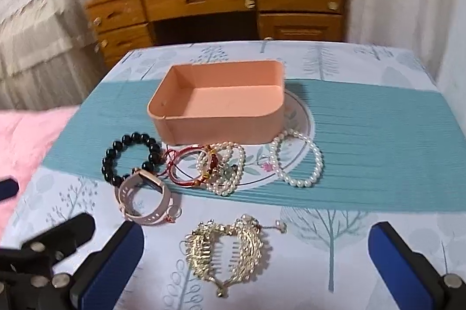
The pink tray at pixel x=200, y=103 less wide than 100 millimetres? no
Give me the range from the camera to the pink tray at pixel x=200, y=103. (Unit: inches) 15.7 inches
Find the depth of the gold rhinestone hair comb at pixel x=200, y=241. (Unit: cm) 24.2 centimetres
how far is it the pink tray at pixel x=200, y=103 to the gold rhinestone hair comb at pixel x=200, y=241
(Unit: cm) 22.4 centimetres
